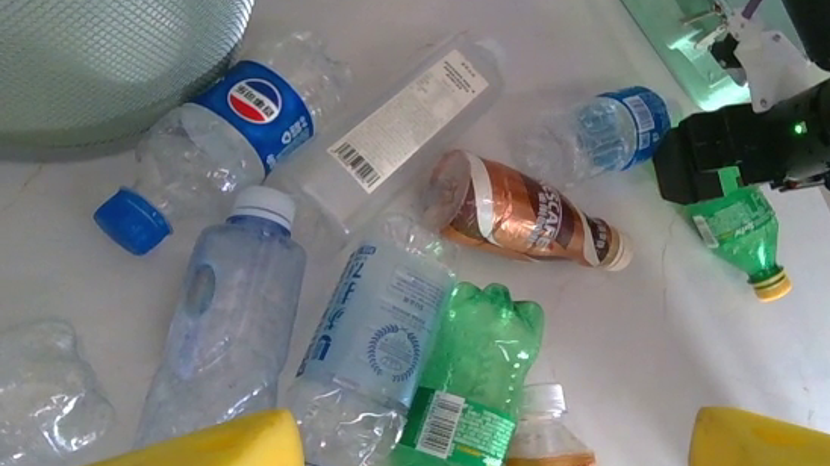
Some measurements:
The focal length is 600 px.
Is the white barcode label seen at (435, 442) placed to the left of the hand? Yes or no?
yes
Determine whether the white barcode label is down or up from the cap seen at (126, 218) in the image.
down
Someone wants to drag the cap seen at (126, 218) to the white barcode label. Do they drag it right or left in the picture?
right
